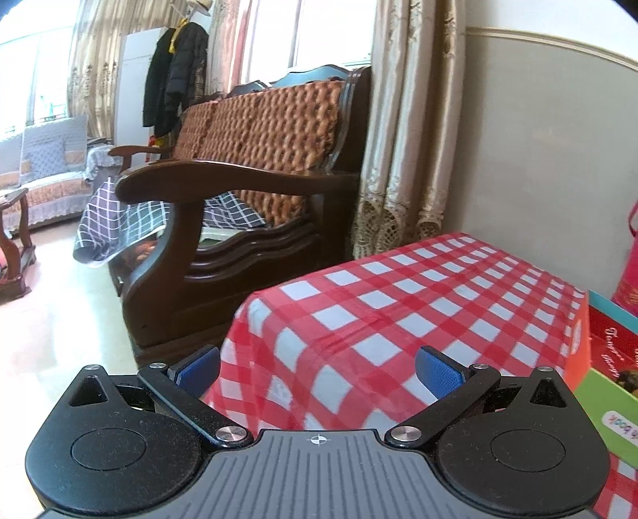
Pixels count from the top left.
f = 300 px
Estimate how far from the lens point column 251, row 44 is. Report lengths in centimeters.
The camera is 134.7 centimeters from point column 251, row 44.
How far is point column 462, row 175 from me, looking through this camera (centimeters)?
The depth is 63.9 centimeters.
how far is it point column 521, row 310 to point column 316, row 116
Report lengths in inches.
28.2 inches
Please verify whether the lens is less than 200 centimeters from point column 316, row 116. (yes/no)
yes
